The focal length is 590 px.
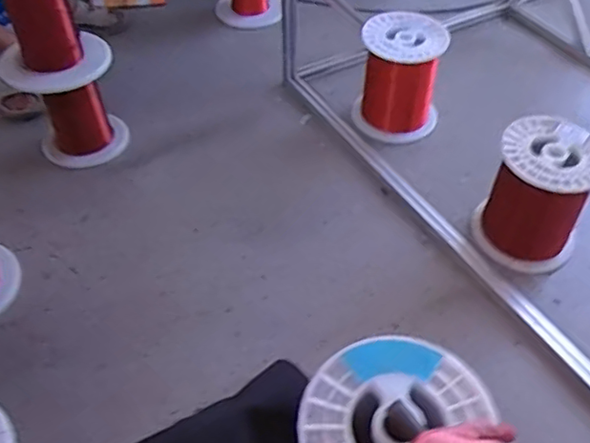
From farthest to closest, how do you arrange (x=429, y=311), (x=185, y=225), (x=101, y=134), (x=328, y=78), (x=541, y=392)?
(x=328, y=78), (x=101, y=134), (x=185, y=225), (x=429, y=311), (x=541, y=392)

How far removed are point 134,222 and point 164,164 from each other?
0.556ft

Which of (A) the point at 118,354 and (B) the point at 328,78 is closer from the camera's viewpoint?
(A) the point at 118,354

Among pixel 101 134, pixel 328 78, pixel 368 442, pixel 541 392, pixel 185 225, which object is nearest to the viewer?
pixel 368 442

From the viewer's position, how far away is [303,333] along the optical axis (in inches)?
42.77

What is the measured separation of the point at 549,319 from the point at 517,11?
112.6 centimetres

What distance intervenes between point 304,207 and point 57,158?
1.880ft

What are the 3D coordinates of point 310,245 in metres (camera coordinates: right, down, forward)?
(0.032, 0.048, 1.171)

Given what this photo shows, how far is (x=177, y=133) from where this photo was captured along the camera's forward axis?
54.75 inches

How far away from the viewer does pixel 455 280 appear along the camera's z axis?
3.672ft

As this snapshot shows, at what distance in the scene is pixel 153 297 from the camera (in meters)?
1.136

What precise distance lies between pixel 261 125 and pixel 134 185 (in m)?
0.335

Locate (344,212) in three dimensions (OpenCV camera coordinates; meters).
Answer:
(0.103, -0.019, 1.233)

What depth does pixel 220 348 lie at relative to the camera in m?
1.070

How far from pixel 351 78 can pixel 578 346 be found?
2.763 ft

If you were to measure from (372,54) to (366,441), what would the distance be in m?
0.962

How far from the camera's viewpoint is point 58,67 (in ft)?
4.080

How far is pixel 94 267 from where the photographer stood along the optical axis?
1.170 metres

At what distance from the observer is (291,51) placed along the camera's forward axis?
1.533 meters

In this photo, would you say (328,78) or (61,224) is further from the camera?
(328,78)

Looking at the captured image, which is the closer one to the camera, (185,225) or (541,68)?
(185,225)

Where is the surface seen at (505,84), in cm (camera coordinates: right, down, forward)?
(62.4, -40.6, 170.8)

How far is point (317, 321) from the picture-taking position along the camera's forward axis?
109.9 centimetres
